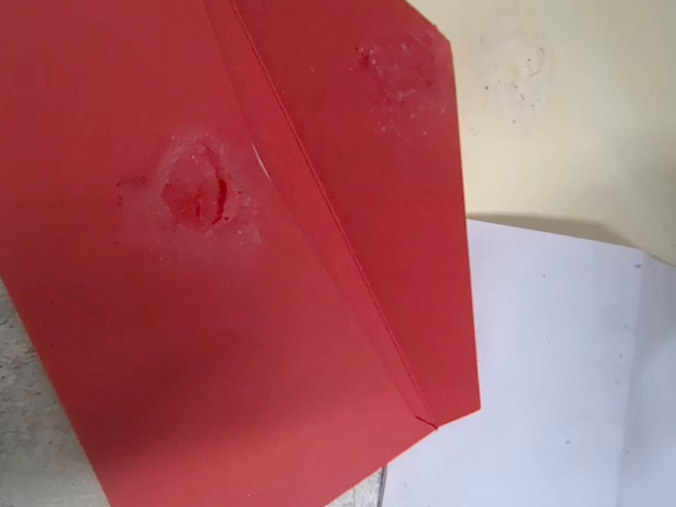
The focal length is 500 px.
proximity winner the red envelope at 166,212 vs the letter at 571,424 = red envelope
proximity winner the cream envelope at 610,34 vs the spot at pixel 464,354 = spot at pixel 464,354
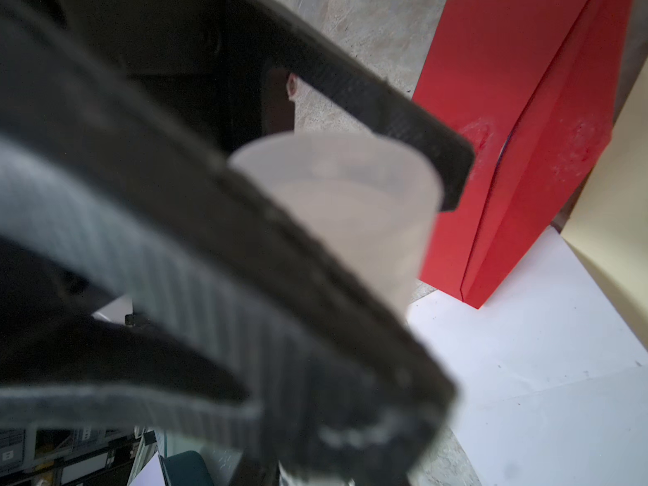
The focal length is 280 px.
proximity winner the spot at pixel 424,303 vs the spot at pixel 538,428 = spot at pixel 538,428
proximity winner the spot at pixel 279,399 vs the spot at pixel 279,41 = spot at pixel 279,399
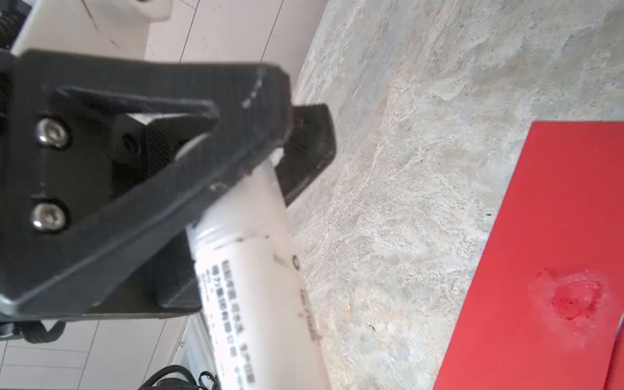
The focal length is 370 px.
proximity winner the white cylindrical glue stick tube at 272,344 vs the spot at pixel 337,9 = white cylindrical glue stick tube at 272,344
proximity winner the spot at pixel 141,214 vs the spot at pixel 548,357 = spot at pixel 141,214
